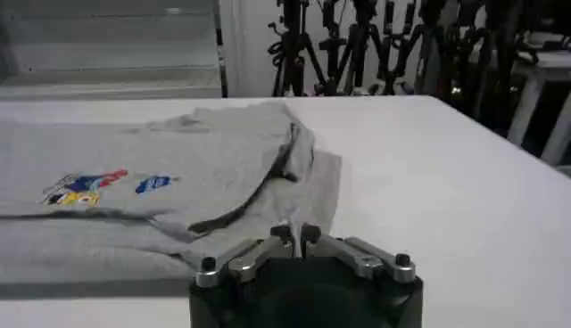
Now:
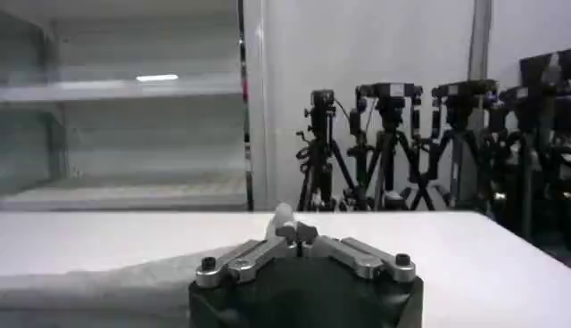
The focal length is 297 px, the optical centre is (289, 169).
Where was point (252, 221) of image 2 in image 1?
[231, 105]
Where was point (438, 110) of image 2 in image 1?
[413, 2]
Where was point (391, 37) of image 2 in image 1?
out of view
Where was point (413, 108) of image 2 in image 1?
[388, 0]
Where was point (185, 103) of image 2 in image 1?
out of view
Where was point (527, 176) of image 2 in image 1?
[484, 73]
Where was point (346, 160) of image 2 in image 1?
[318, 54]
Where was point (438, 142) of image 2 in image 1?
[409, 38]
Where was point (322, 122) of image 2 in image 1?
[295, 12]
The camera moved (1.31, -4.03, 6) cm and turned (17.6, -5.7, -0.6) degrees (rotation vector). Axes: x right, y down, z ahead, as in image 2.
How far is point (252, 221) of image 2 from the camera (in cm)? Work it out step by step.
Same point in image 1: (231, 105)
Lens distortion: small
With the camera's turn undone = (231, 105) rotated by (-17.6, 5.7, 0.6) degrees = (262, 197)
Disparity in y = 197 − 221 = -24 px
Pixels from centre = 197 − 169 = 28 px
Depth = (focal length × move down − pixels from centre × move ahead) / disparity = (297 × (-4.03) − 28 × 6) / (-24) = (-1196.91 − 168) / (-24) = -1364.91 / (-24) = 56.9 cm
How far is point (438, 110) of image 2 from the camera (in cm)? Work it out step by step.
Same point in image 1: (413, 2)
Lens distortion: small
With the camera's turn undone = (413, 2) rotated by (-17.6, 5.7, 0.6) degrees = (434, 104)
Disparity in y = 104 − 110 = -6 px, too small to triangulate
Depth by eye ≈ 126.0 cm
